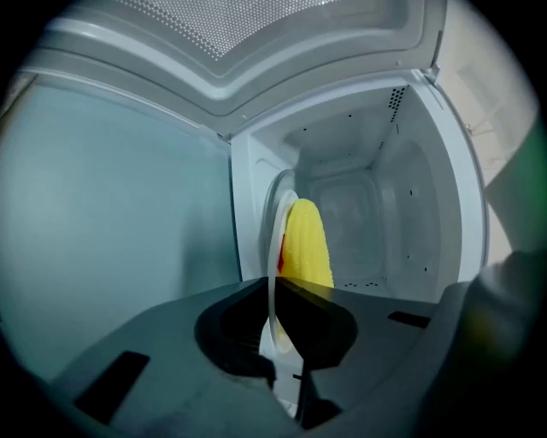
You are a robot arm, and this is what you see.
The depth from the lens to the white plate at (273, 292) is 4 in.
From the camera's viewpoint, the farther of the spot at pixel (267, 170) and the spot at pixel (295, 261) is the spot at pixel (267, 170).
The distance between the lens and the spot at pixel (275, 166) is 7 in.
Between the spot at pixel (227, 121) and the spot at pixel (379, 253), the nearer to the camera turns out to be the spot at pixel (227, 121).
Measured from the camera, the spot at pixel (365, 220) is 11 in away.
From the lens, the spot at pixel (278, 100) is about 4 in away.
